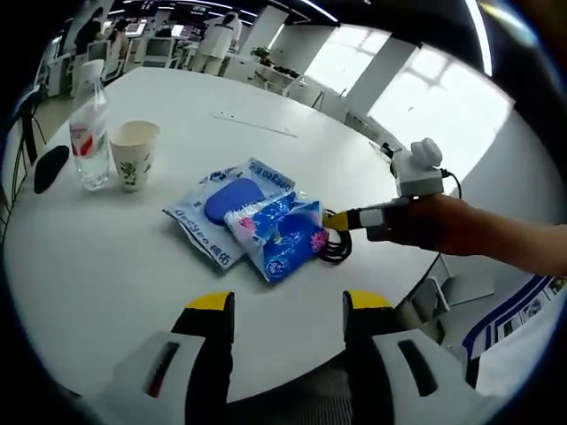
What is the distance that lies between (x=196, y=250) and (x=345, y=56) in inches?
170.56

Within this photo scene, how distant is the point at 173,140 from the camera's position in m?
0.295

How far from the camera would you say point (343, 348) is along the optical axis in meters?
0.195

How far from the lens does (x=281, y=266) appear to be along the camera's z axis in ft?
0.725

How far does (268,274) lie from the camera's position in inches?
8.24

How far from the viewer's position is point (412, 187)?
0.188 metres

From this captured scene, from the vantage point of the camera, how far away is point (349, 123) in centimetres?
212.3

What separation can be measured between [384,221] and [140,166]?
1.010 feet

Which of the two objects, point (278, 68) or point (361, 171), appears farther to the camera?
point (278, 68)

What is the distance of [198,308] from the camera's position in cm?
8.1

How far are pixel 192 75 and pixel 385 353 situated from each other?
104.4 cm

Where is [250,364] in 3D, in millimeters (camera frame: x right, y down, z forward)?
(-40, 158, 141)

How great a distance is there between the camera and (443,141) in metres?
1.655

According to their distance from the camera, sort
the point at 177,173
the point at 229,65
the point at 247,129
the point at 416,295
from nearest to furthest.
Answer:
1. the point at 177,173
2. the point at 247,129
3. the point at 416,295
4. the point at 229,65

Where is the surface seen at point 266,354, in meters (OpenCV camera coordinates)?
(-0.025, 0.154, 0.156)

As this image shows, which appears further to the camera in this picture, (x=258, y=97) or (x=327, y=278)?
(x=258, y=97)

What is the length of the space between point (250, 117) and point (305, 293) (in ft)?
1.711
